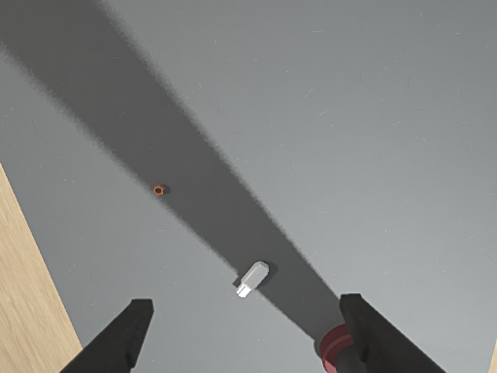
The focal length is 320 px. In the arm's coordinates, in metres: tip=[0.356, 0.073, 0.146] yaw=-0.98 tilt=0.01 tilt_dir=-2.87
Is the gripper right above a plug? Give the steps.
Plug: pixel (252, 278)
Spot straight below the gripper: (244, 151)
Error right in the image ≈ 0.007 m
Error up in the image ≈ -0.150 m
Image right, in the arm's axes = (cos(yaw), sin(yaw)) = (cos(-0.98), sin(-0.98)) = (0.557, -0.830)
Image up, in the arm's axes = (-sin(yaw), cos(yaw)) = (0.830, 0.557)
Move = error right × image right + error up × image up = 0.007 × (0.557, -0.830) + (-0.150) × (0.830, 0.557) = (-0.121, -0.089) m
Target = tip + move = (0.356, 0.073) + (-0.121, -0.089) = (0.235, -0.016) m
Length of the move = √((-0.121)² + (-0.089)²) = 0.150 m
Lined up (within 0.02 m)? 0.150 ≥ 0.02, so no
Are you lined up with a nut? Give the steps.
Nut: pixel (158, 192)
Spot straight below the gripper: (244, 151)
Error right in the image ≈ -0.092 m
Error up in the image ≈ -0.043 m
Image right, in the arm's axes = (cos(yaw), sin(yaw)) = (cos(-0.98), sin(-0.98)) = (0.557, -0.830)
Image up, in the arm's axes = (-sin(yaw), cos(yaw)) = (0.830, 0.557)
Move = error right × image right + error up × image up = -0.092 × (0.557, -0.830) + (-0.043) × (0.830, 0.557) = (-0.087, 0.052) m
Target = tip + move = (0.356, 0.073) + (-0.087, 0.052) = (0.269, 0.125) m
Length of the move = √((-0.087)² + 0.052²) = 0.101 m
Lined up (within 0.02 m)? 0.101 ≥ 0.02, so no
